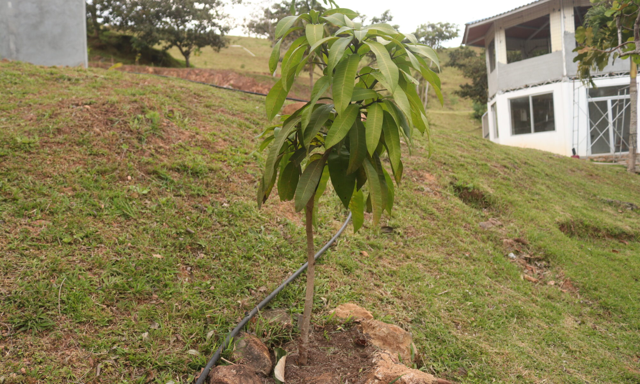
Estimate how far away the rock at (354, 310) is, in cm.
307.4
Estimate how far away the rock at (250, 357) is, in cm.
251.0
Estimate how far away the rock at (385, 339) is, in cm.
271.9
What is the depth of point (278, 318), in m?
2.96
